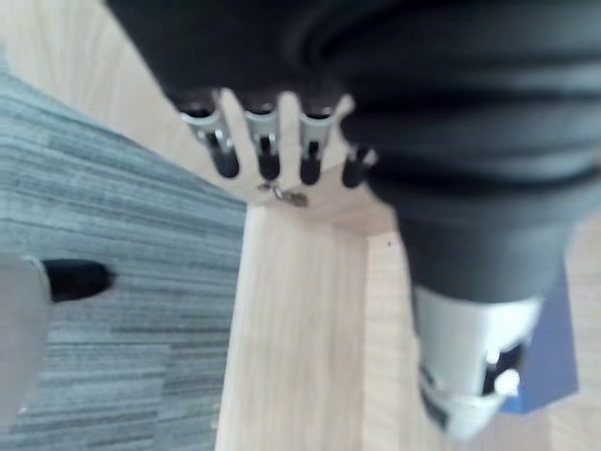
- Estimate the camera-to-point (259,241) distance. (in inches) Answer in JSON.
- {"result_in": 23.8}
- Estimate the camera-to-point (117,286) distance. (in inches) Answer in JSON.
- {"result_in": 19.7}
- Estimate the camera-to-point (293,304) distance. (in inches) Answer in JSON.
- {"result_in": 24.5}
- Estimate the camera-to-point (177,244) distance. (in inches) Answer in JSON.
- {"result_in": 22.3}
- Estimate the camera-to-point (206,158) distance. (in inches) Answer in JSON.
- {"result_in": 18.4}
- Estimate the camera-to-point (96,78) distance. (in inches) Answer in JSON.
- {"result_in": 13.6}
